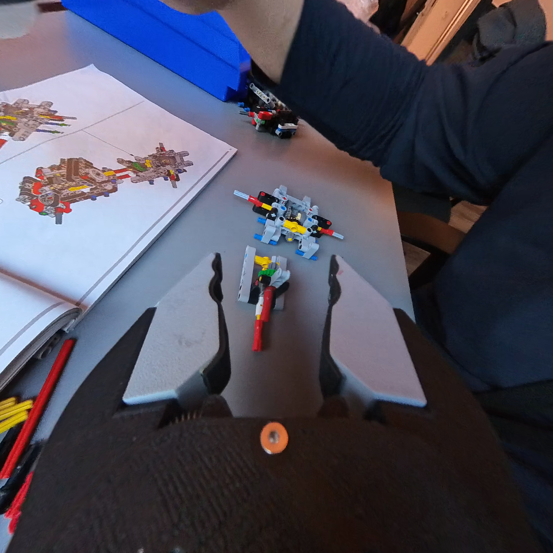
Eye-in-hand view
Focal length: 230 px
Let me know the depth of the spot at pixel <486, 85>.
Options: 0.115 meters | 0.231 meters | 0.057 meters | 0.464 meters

0.231 meters

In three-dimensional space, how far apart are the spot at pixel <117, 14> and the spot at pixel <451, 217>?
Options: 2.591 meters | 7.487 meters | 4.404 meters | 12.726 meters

2.591 meters

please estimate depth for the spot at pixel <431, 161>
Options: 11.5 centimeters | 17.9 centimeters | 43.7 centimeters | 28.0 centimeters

28.0 centimeters

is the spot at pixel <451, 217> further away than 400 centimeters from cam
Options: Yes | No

No

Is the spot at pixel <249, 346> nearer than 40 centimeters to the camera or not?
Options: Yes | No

Yes

